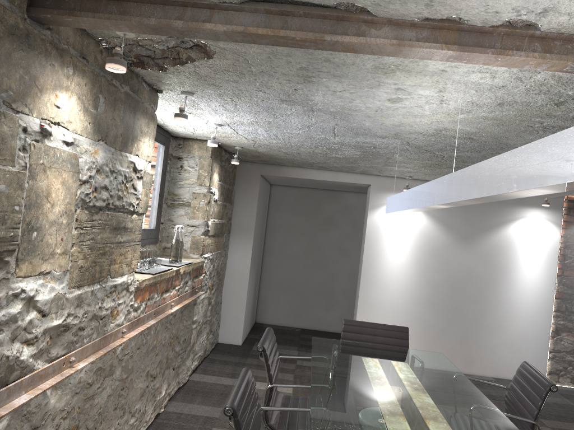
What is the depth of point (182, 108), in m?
2.747
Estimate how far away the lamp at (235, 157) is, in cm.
469.6
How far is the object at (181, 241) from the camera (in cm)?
393.8
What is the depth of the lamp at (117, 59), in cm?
187.8
